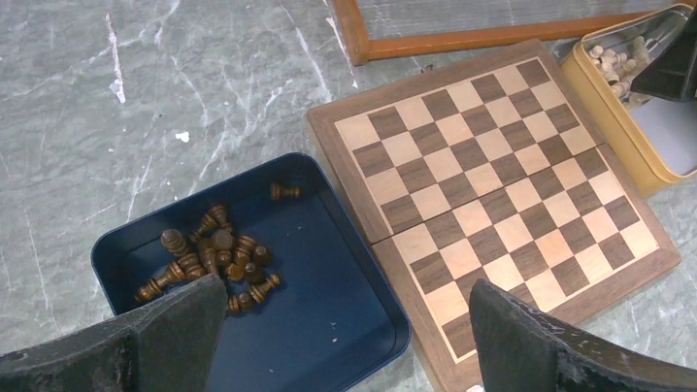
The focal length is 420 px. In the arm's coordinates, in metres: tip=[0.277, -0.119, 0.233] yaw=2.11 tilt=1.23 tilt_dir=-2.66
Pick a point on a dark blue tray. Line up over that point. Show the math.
Dark blue tray: at (325, 332)
Going straight down, the gripper lands at: (309, 340)
Error right in the picture ≈ 0.014 m
Error up in the picture ≈ 0.007 m
Picture right, in the arm's axes = (cos(yaw), sin(yaw)) = (cos(2.11), sin(2.11)) = (-0.513, 0.858)
Picture up, in the arm's axes = (-sin(yaw), cos(yaw)) = (-0.858, -0.513)
Move = error right * picture right + error up * picture up = 0.014 * (-0.513, 0.858) + 0.007 * (-0.858, -0.513) = (-0.013, 0.008) m
Target = tip + move = (0.277, -0.119) + (-0.013, 0.008) = (0.264, -0.111) m
Distance to move = sqrt((-0.013)^2 + 0.008^2) = 0.015 m
Lined up already (within 0.02 m)? 0.015 < 0.02, so yes
